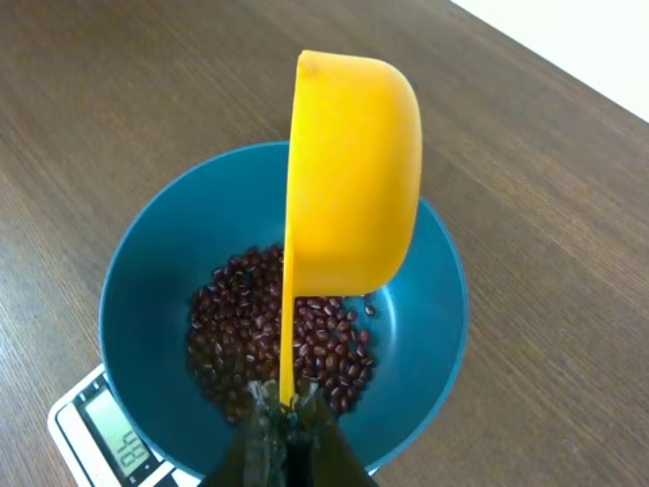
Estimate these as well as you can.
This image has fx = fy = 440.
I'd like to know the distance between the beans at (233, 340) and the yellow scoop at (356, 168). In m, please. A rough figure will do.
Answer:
Looks like 0.17 m.
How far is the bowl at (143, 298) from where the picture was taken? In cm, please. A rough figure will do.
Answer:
That's 23 cm.
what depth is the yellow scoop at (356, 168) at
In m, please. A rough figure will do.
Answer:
It's 0.10 m away.
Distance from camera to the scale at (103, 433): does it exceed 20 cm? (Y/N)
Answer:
Y
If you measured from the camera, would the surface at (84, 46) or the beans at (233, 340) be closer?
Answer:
Looks like the beans at (233, 340).
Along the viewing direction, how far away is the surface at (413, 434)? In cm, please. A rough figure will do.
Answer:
17 cm, roughly.
